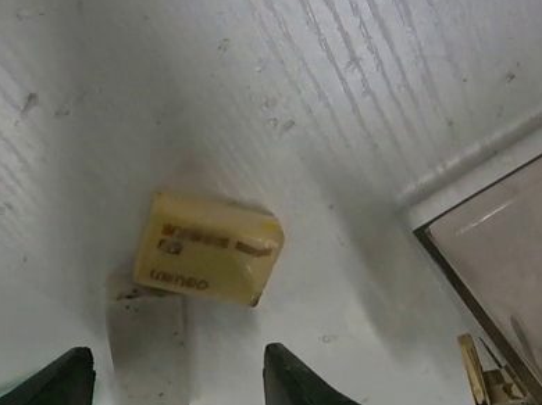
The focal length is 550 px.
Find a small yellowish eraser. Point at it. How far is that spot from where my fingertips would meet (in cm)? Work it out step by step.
Where the fingertips would meet: pixel (178, 356), depth ≈ 14.9 cm
Small yellowish eraser: pixel (211, 247), depth ≈ 12.8 cm
Ahead = object depth − fingertip depth = 12.8 − 14.9 = -2.1 cm
Right of the fingertips ≈ 0.9 cm
Down from the fingertips ≈ -2.8 cm
Total distance = √(ahead² + right² + down²) = √((-2.1)² + 0.9² + (-2.8)²) = 3.6 cm
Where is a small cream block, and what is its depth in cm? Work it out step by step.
Position in the image: (146, 316)
Edge pixels: (111, 357), (186, 353)
Span in the image = √((186 − 111)² + (357 − 353)²) = 75 px
Physical span ≈ 2.1 cm
Depth = focal length × physical span / span in the image = 550 × 2.1 / 75 = 15.4 cm
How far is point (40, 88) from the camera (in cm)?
11.7
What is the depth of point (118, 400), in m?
0.176
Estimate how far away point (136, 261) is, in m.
0.131
